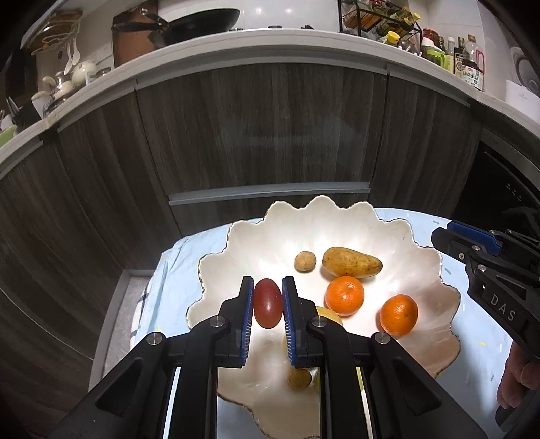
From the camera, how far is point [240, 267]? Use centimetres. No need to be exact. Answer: Somewhere near 24 centimetres.
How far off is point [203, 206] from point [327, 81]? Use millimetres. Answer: Somewhere around 454 millimetres.
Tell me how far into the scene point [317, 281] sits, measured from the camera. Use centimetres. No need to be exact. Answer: 26 centimetres from the camera.
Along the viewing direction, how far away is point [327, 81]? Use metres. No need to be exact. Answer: It's 0.35 metres away.
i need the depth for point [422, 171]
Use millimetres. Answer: Estimated at 497 millimetres.
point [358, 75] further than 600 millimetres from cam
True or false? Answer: false
